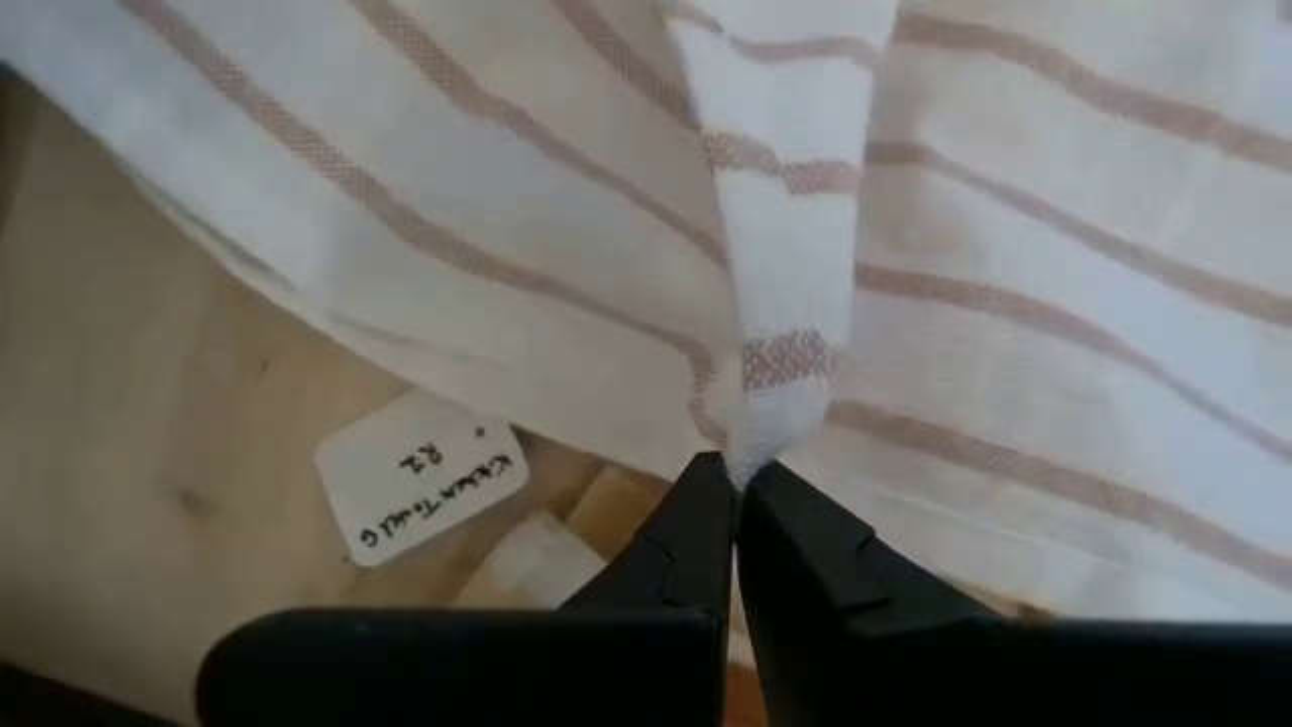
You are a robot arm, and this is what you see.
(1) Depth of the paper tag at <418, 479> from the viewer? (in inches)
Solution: 6.7 inches
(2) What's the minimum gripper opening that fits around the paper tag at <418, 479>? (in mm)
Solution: 36 millimetres
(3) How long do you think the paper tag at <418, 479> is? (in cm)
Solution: 5.2 centimetres
